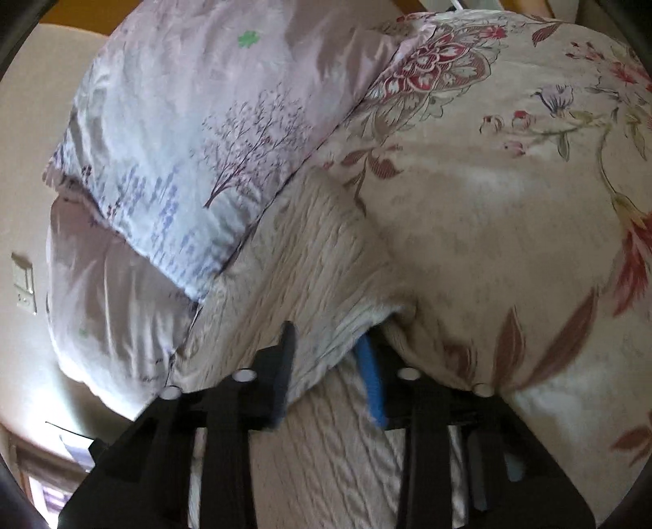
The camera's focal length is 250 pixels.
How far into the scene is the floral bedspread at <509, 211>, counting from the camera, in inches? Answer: 3 inches
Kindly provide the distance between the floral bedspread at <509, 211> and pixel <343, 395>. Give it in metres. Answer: 0.12 metres
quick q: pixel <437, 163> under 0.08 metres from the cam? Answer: Nope
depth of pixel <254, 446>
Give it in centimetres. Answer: 15 centimetres
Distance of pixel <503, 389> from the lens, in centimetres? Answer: 7 centimetres
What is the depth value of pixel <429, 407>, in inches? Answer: 2 inches
